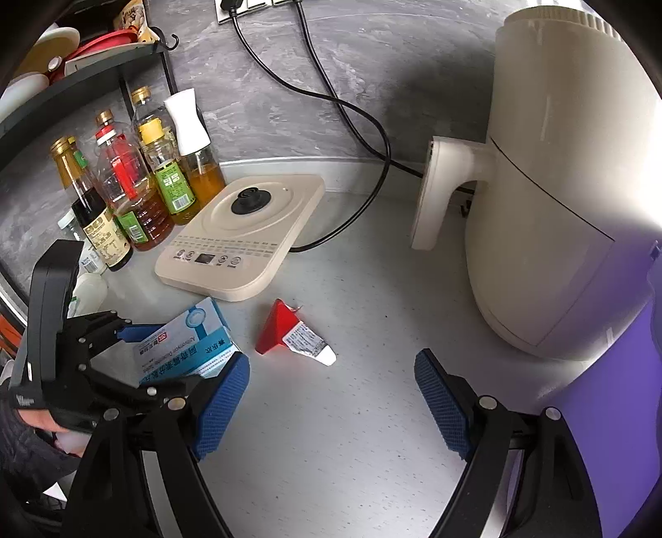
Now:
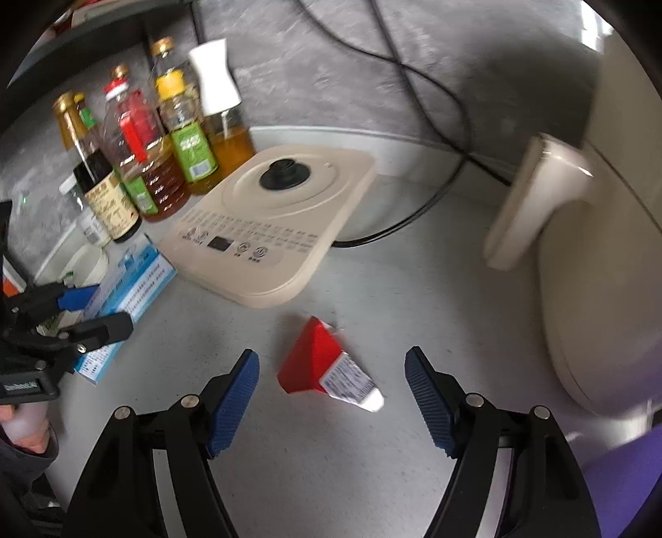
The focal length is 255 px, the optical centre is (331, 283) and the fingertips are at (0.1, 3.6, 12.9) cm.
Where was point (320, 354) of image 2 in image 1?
[282, 322]
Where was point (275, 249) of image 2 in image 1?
[246, 257]
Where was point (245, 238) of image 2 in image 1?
[224, 252]
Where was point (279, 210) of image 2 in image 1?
[248, 229]
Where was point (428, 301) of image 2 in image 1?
[367, 283]
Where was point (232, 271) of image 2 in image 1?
[215, 277]
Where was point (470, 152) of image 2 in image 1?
[392, 159]
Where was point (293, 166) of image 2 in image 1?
[257, 193]
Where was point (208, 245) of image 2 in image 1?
[195, 261]
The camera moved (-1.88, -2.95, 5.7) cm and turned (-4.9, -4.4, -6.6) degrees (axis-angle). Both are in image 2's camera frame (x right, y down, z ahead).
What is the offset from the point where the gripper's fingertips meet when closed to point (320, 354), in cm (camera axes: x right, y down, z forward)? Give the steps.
Match in image 1: (282, 322)
Lens distortion: small
Without the rotation = (282, 322) rotated by (4.9, 4.4, 6.6) degrees = (300, 295)
Shift in y = 295 − 354 = -59 px
Pixels from centre = 295 − 283 = 12 px
Depth = (focal length × move down − pixels from centre × move ahead) ÷ shift = (255 × (-2.95) − 12 × 5.7) ÷ (-59) = (-752.25 − 68.4) ÷ (-59) = -820.65 ÷ (-59) = 13.9 cm
Right of the camera = (x − centre x) × depth ÷ focal length = (320 − 331) × 13.9 ÷ 255 = -0.6 cm
Down from the camera = (y − centre y) × depth ÷ focal length = (354 − 283) × 13.9 ÷ 255 = 3.9 cm
Offset = (right, down, depth) − fingertips = (-0.6, 3.9, 13.9) − (0.1, 3.6, 12.9) = (-0.7, 0.3, 1.0) cm
Between the fingers? maybe
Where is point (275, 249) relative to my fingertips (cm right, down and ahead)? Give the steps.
Match in image 1: (246, 257)
Lens distortion: small
Without the rotation = (246, 257) rotated by (4.9, 4.4, 6.6) degrees = (271, 227)
Shift in y = 227 − 249 = -22 px
Pixels from centre = 227 − 283 = -56 px
Depth = (focal length × move down − pixels from centre × move ahead) ÷ shift = (255 × (-2.95) − (-56) × 5.7) ÷ (-22) = (-752.25 − (-319.2)) ÷ (-22) = -433.05 ÷ (-22) = 19.7 cm
Right of the camera = (x − centre x) × depth ÷ focal length = (275 − 331) × 19.7 ÷ 255 = -4.3 cm
Down from the camera = (y − centre y) × depth ÷ focal length = (249 − 283) × 19.7 ÷ 255 = -2.6 cm
Offset = (right, down, depth) − fingertips = (-4.3, -2.6, 19.7) − (0.1, 3.6, 12.9) = (-4.4, -6.2, 6.8) cm
Between the fingers? no
